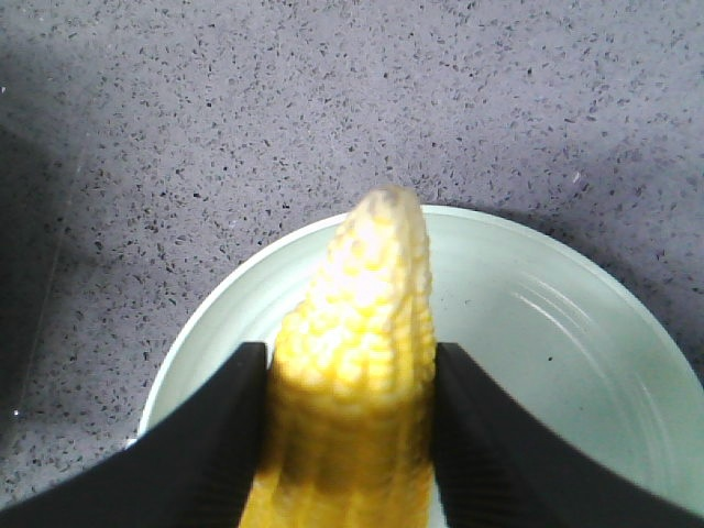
(1) Which way must you shift to be aligned with the plate at [558, 332]: left or right?
Solution: Right, no doubt.
(2) Tell me the along-axis distance from the gripper's tips to the plate at [558, 332]. Roughly is fine.
Solution: 0.07 metres along the approach axis.
